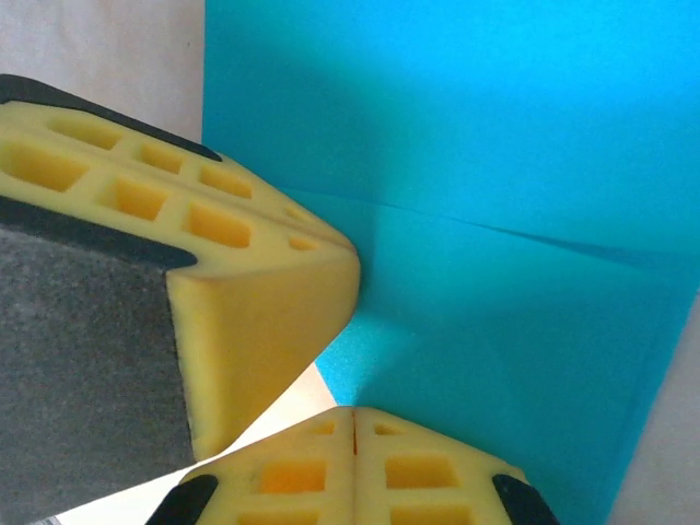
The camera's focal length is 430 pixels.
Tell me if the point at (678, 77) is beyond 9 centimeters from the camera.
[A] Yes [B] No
[B] No
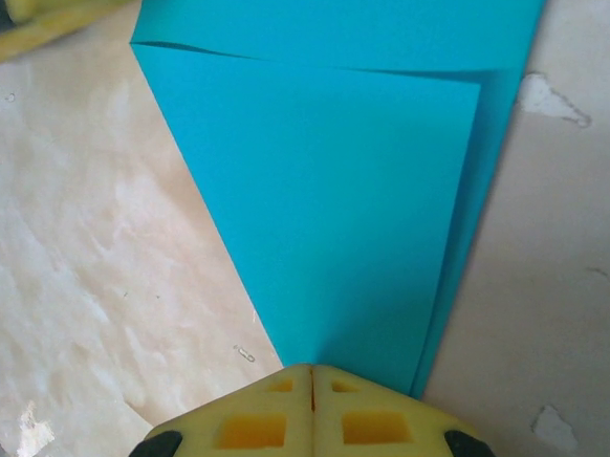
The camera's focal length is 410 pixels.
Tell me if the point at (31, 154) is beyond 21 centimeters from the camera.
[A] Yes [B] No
[B] No
